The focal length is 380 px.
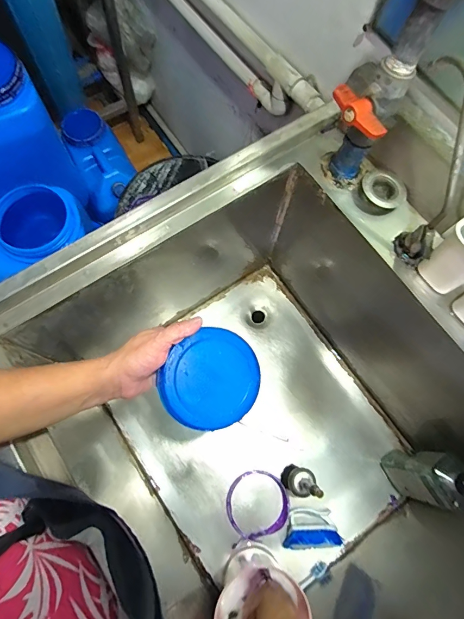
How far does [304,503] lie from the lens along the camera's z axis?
83.4 centimetres

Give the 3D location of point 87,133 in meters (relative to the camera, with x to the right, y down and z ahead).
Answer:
(-0.445, -0.540, 1.165)

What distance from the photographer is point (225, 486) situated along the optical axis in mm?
831

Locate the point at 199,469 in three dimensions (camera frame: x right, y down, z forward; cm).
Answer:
(-7.2, 35.6, 84.6)

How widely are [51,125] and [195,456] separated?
2.517 feet

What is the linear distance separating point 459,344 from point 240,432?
0.512 m

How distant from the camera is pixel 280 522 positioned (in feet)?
2.647

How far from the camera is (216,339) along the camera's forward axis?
1.479 feet

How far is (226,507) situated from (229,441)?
0.134 meters

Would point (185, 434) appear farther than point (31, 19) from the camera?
No

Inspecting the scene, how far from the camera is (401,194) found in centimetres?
58.1

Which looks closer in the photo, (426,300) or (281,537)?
(426,300)

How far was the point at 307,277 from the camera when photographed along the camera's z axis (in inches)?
40.92

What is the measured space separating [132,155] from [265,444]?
1485 mm

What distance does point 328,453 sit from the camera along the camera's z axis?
875 millimetres

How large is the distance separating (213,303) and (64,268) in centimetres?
46.7

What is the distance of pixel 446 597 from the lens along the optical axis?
691 millimetres

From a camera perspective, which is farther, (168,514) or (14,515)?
(168,514)

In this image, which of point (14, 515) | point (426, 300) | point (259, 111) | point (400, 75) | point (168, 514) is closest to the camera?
point (14, 515)

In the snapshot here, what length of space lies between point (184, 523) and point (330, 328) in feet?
1.910

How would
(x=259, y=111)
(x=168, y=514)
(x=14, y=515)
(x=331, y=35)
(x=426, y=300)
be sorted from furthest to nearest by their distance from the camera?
(x=259, y=111) > (x=168, y=514) > (x=331, y=35) > (x=426, y=300) > (x=14, y=515)

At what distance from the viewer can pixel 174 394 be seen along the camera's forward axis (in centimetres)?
43.0

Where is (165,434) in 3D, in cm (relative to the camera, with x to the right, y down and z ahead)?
(-15.0, 28.4, 86.3)
